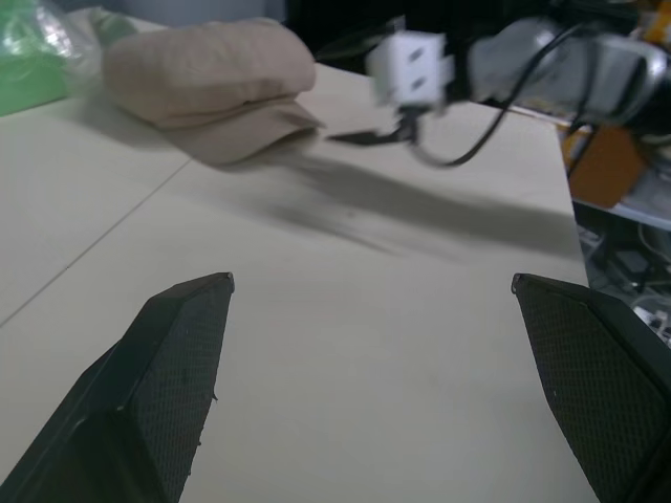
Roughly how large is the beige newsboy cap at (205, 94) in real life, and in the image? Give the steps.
True span: about 21.5 cm
Endpoints: (121, 107), (315, 78)
Span in the image = sqrt((315 - 121)^2 + (107 - 78)^2) = 196 px
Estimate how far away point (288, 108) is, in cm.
46.7
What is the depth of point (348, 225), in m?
0.374
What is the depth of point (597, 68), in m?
0.306
